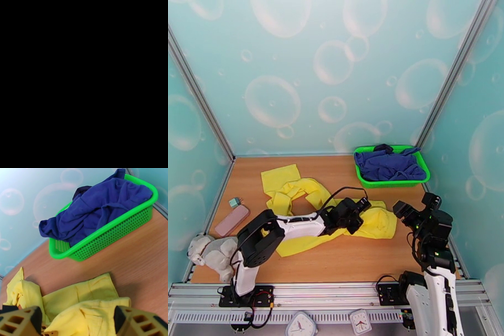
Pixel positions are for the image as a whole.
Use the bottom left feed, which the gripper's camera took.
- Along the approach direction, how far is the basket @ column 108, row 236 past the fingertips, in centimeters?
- approximately 23.2 cm
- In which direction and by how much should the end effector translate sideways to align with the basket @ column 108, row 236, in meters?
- 0.077 m to the right
